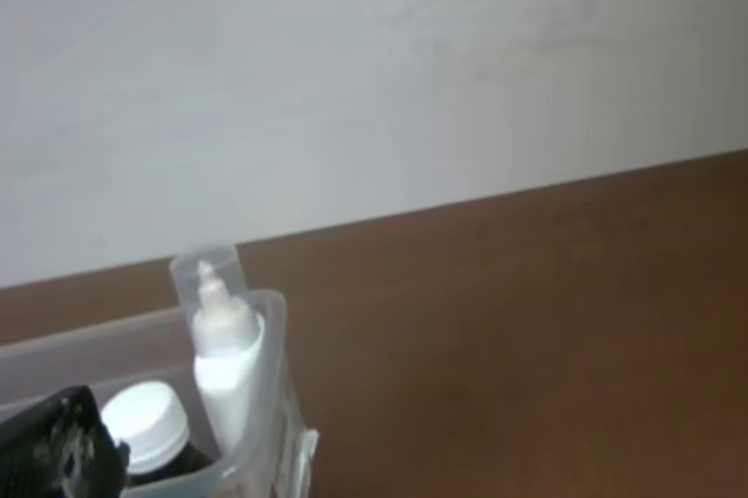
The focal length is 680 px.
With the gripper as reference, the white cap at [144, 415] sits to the left.
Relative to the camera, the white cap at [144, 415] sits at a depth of 26 cm.
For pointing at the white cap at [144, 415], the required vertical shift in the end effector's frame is down.
